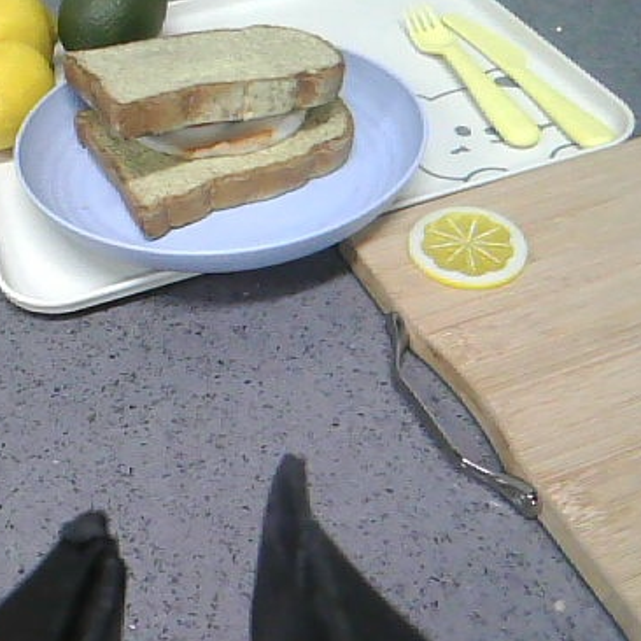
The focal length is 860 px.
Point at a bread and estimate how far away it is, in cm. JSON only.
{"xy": [160, 84], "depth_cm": 43.1}
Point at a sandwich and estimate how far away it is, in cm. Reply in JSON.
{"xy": [204, 121], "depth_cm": 43.5}
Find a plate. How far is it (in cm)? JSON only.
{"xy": [258, 226], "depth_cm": 45.0}
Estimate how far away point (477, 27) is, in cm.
58.8
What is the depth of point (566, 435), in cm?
35.6
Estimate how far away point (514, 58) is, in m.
0.56
